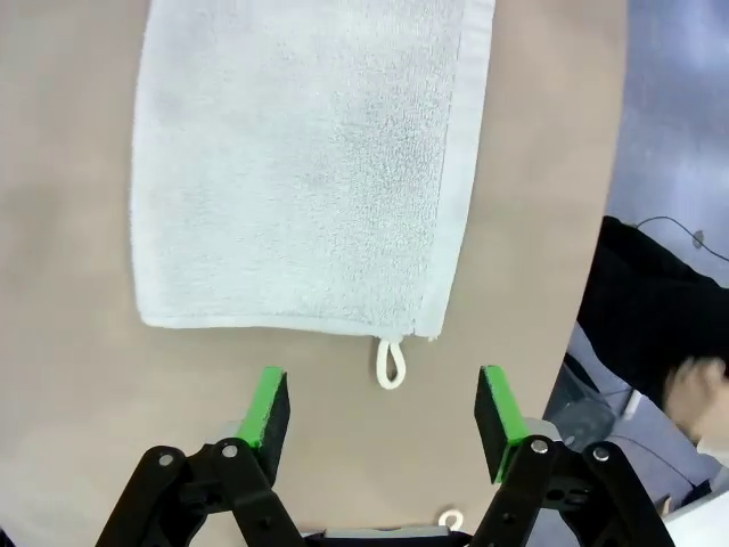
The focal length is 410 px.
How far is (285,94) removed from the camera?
0.630 ft

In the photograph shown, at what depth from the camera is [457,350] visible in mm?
259

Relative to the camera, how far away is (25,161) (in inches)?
7.15

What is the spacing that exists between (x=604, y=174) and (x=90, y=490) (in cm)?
47.4

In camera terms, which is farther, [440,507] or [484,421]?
[440,507]

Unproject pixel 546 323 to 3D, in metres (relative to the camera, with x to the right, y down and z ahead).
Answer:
(0.122, 0.028, 0.261)

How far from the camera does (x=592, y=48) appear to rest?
0.644 feet

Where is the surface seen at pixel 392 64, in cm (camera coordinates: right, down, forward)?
(1.4, -11.1, 19.2)

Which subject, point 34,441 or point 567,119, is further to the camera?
point 34,441

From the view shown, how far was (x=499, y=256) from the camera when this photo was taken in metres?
0.239

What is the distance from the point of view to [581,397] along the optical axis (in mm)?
942

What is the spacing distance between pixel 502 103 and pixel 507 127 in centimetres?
1.4

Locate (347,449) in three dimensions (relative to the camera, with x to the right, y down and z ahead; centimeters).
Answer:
(-1.3, 12.0, 27.9)

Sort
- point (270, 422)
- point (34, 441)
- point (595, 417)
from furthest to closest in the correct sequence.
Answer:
point (595, 417) > point (34, 441) > point (270, 422)

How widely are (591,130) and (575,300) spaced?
0.373 ft

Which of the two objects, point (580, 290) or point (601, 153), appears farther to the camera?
point (580, 290)

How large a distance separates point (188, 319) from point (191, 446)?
10.9cm

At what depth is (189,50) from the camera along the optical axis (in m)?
0.176

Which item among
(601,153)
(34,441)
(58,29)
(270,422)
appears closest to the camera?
(270,422)

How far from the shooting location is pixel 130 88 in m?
0.179

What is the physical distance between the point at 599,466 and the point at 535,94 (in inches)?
7.81

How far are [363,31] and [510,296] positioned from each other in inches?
6.99

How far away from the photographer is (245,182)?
206 millimetres
